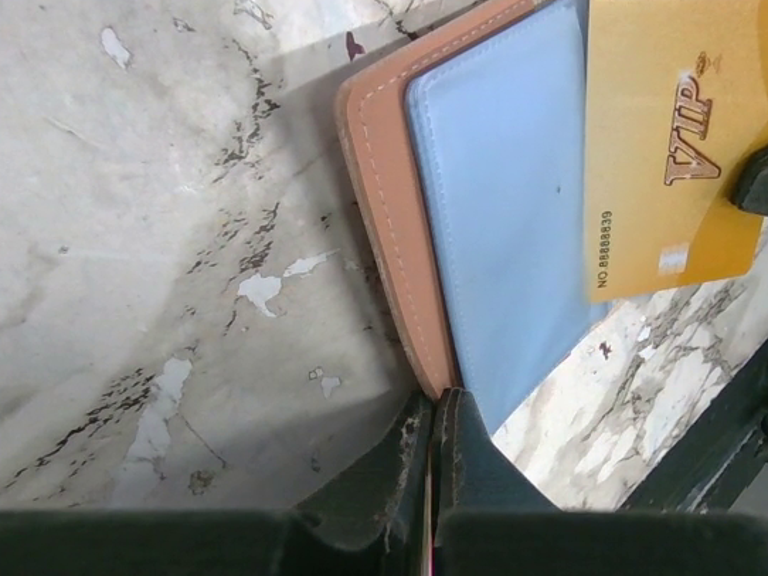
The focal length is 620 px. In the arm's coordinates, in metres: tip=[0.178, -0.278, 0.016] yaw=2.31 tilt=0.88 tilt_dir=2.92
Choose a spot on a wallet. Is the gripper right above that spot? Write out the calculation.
Wallet: at (498, 100)
Where the gripper would land: (427, 396)
Offset right in the picture: about 0.008 m
Offset up in the picture: about 0.070 m
Picture right, in the arm's axes = (cos(yaw), sin(yaw)) = (cos(2.31), sin(2.31)) = (-0.674, 0.739)
Picture up, in the arm's axes = (-sin(yaw), cos(yaw)) = (-0.739, -0.674)
Move = offset right * picture right + offset up * picture up = 0.008 * (-0.674, 0.739) + 0.070 * (-0.739, -0.674) = (-0.057, -0.041) m
Goal = tip + move = (0.178, -0.278) + (-0.057, -0.041) = (0.121, -0.319) m
Length of the move = sqrt((-0.057)^2 + (-0.041)^2) = 0.070 m
Lined up (within 0.02 m)? 0.070 >= 0.02, so no
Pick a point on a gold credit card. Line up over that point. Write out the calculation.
Gold credit card: at (697, 41)
Where the gripper would land: (427, 396)
Offset right in the picture: about 0.056 m
Offset up in the picture: about 0.081 m
Picture right, in the arm's axes = (cos(yaw), sin(yaw)) = (cos(2.31), sin(2.31)) = (-0.674, 0.739)
Picture up, in the arm's axes = (-sin(yaw), cos(yaw)) = (-0.739, -0.674)
Move = offset right * picture right + offset up * picture up = 0.056 * (-0.674, 0.739) + 0.081 * (-0.739, -0.674) = (-0.098, -0.013) m
Goal = tip + move = (0.178, -0.278) + (-0.098, -0.013) = (0.080, -0.291) m
Length of the move = sqrt((-0.098)^2 + (-0.013)^2) = 0.099 m
Lined up before the move (within 0.02 m)? 0.099 >= 0.02, so no
